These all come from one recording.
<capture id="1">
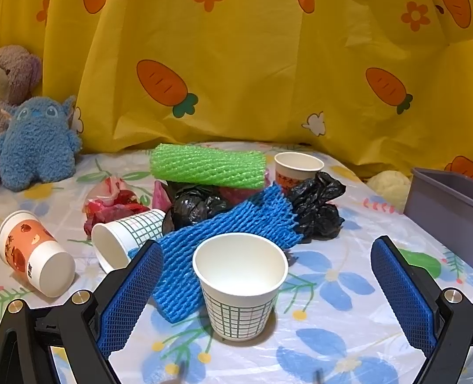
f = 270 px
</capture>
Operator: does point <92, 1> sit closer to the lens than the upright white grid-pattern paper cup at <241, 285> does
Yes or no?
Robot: no
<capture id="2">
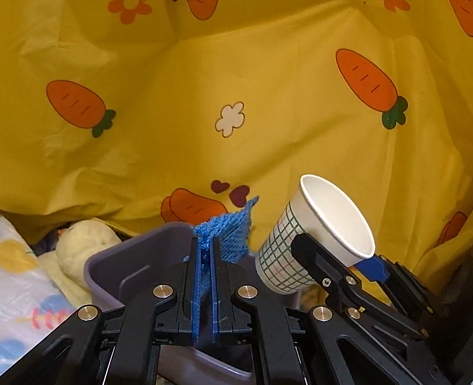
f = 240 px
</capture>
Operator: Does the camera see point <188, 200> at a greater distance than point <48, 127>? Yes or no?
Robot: yes
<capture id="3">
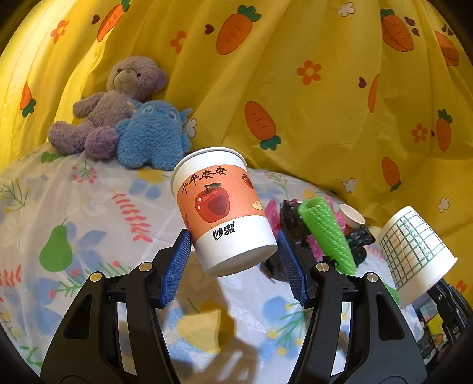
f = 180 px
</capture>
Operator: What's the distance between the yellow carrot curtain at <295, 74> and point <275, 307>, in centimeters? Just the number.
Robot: 56.1
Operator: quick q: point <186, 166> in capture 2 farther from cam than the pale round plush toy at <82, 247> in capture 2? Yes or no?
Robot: yes
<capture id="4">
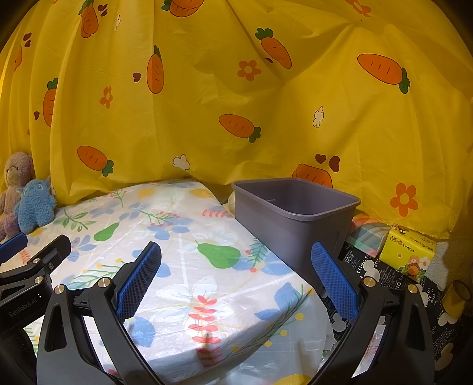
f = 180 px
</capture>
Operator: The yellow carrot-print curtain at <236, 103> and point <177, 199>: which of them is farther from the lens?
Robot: yellow carrot-print curtain at <236, 103>
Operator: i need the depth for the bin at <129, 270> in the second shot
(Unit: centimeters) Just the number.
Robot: 29.9
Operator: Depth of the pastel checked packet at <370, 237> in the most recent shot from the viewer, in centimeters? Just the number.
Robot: 35.0
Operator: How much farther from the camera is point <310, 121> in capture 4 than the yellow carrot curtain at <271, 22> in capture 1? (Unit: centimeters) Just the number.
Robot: 10.1
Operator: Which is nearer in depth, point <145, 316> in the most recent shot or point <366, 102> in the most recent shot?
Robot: point <145, 316> in the most recent shot
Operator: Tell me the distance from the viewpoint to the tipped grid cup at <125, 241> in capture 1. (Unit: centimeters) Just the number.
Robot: 22.7
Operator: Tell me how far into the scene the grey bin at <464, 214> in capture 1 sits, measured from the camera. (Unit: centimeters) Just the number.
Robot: 27.7
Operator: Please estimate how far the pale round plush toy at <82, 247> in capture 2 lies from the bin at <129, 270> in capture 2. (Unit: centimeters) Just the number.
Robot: 10.8
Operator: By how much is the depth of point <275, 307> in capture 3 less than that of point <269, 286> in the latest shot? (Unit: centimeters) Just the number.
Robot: 4.6
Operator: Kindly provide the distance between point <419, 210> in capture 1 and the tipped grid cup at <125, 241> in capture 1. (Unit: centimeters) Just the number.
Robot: 42.1
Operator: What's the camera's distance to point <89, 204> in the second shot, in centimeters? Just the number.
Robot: 45.6
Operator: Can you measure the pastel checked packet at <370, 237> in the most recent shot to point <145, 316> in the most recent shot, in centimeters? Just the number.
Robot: 48.2
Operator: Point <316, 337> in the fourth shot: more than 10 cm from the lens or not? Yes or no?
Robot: yes
